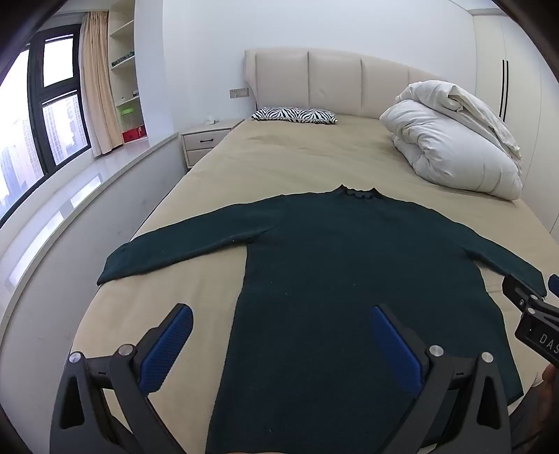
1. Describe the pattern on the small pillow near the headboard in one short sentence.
It has black and white zebra-like stripes.
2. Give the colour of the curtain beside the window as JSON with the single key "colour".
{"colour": "beige"}
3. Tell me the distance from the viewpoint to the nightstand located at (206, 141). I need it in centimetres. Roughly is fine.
155
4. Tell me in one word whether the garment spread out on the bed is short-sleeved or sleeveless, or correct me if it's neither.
Long-sleeved
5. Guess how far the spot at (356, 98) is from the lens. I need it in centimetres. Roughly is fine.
133
